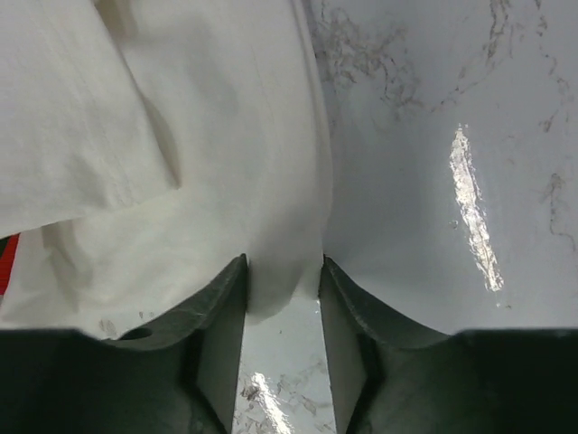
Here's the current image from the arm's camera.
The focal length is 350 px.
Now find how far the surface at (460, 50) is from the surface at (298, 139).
Just about 5.9 cm.
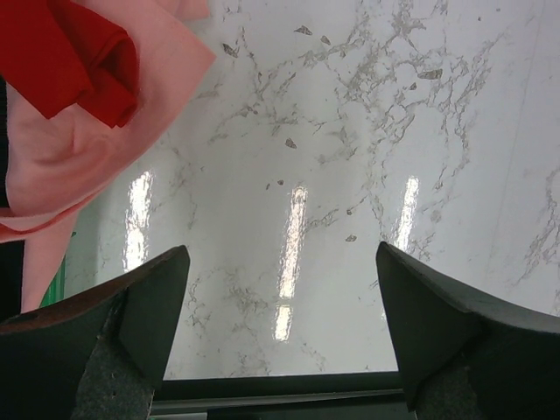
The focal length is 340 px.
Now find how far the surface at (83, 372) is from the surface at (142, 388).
Just about 3.4 cm.
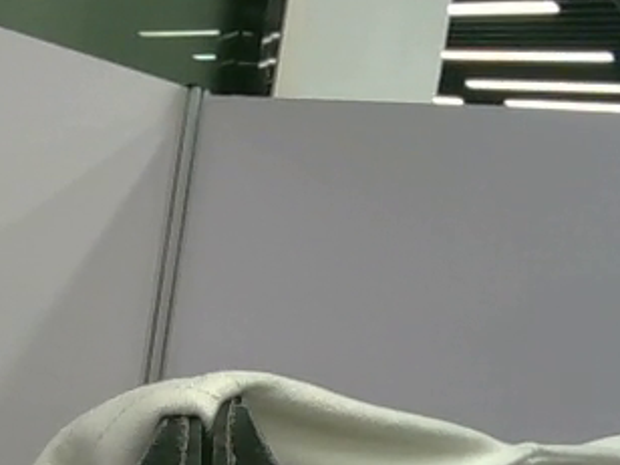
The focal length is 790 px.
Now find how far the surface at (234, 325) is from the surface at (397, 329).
Just about 26.8 cm.
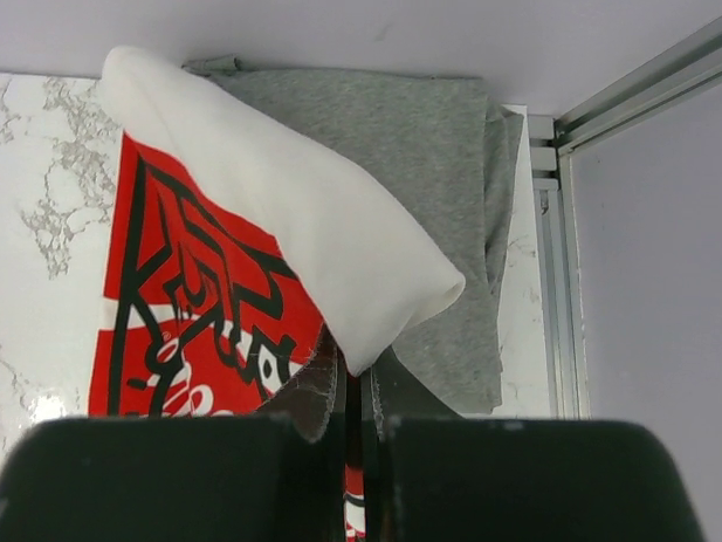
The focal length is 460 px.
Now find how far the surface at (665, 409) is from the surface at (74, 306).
Just about 44.2 cm.
